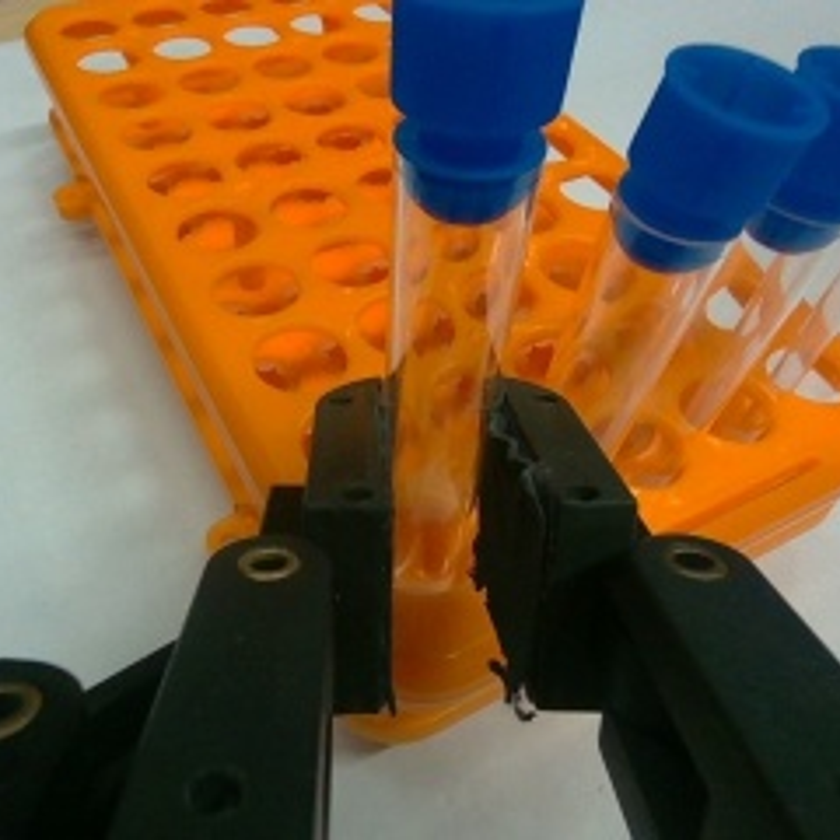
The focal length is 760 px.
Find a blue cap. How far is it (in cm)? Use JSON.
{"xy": [481, 64], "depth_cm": 5.3}
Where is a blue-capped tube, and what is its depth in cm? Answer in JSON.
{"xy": [733, 120], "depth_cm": 7.0}
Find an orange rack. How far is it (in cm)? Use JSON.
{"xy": [222, 117], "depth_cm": 20.8}
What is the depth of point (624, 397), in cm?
9.5
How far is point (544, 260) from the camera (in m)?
0.17
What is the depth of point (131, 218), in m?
0.17
